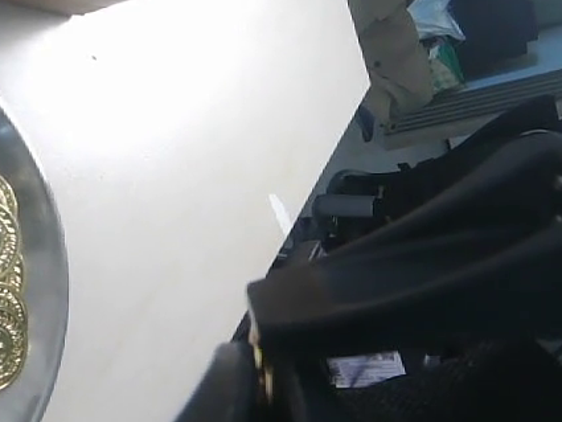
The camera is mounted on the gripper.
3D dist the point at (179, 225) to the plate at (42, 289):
131 mm
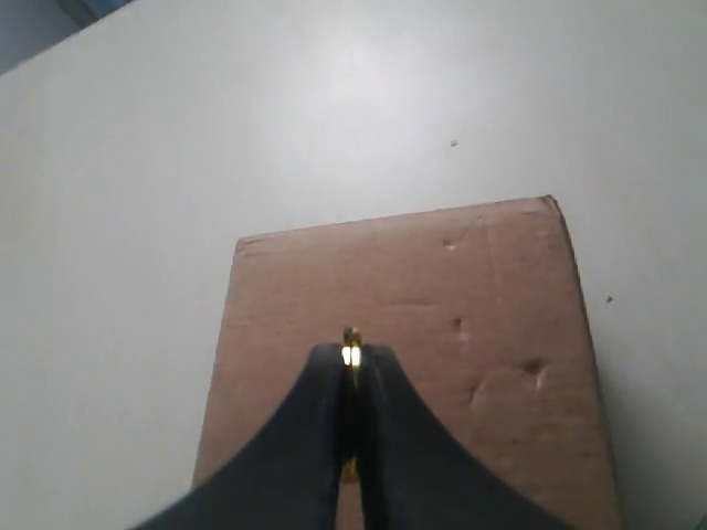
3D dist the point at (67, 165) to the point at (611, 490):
500 mm
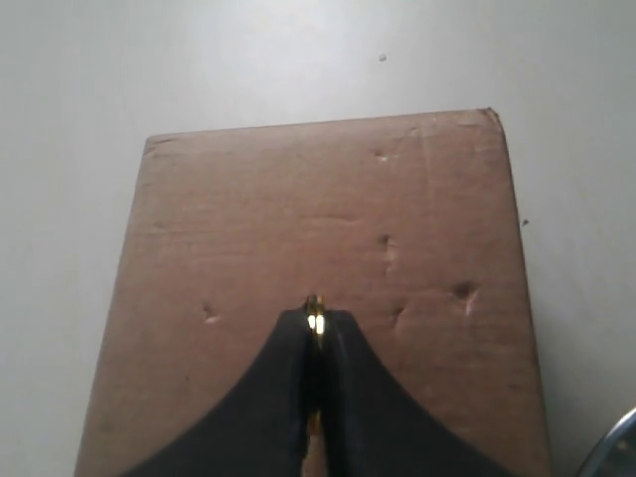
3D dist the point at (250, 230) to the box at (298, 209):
18 mm
